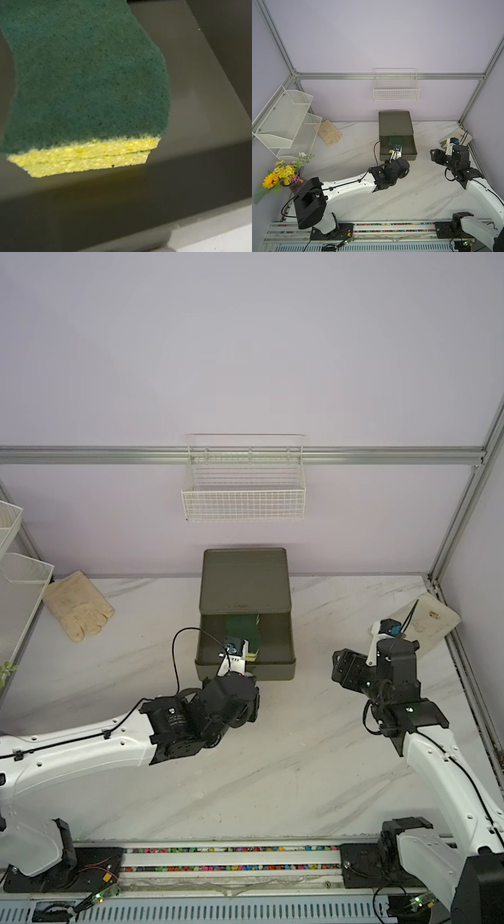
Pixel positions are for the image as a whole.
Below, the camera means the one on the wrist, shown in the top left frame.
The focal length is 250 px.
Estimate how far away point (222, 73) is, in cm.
18.3
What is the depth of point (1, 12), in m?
0.122
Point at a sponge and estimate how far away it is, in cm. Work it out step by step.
Pixel: (84, 73)
Endpoints: (15, 82), (166, 67)
Apparent span = sqrt((166 - 15)^2 + (82 - 67)^2) = 152 px
Physical span: about 6.4 cm
Depth = focal length * physical span / apparent span = 250 * 6.4 / 152 = 10.5 cm
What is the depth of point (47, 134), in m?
0.096
